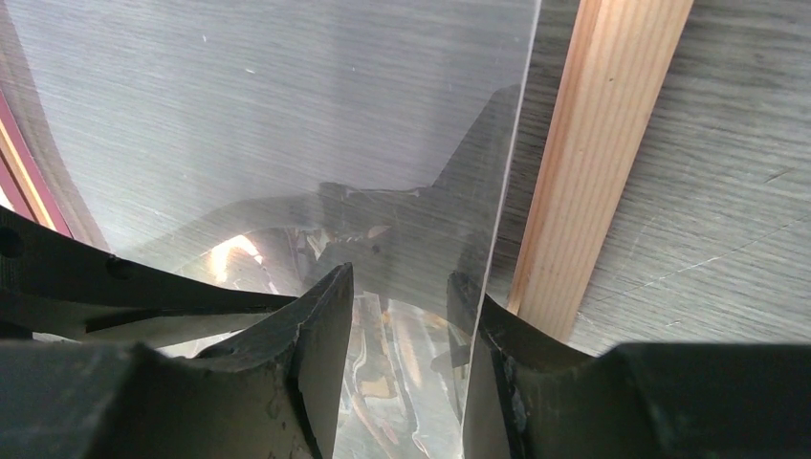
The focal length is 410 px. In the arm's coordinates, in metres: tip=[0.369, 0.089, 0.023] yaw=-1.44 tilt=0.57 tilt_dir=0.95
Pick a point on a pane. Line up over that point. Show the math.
Pane: pixel (269, 139)
Going straight down, the gripper lands at: (411, 263)
Error right in the image ≈ -0.060 m
Error up in the image ≈ 0.041 m
Image right, in the arm's axes = (cos(yaw), sin(yaw)) = (cos(-1.44), sin(-1.44)) = (0.130, -0.991)
Image up, in the arm's axes = (-sin(yaw), cos(yaw)) = (0.991, 0.130)
Move = error right × image right + error up × image up = -0.060 × (0.130, -0.991) + 0.041 × (0.991, 0.130) = (0.033, 0.065) m
New position = tip + move = (0.369, 0.089) + (0.033, 0.065) = (0.402, 0.154) m
Distance to move = √(0.033² + 0.065²) = 0.073 m
Lined up before moving (within 0.02 m)? 0.073 ≥ 0.02, so no
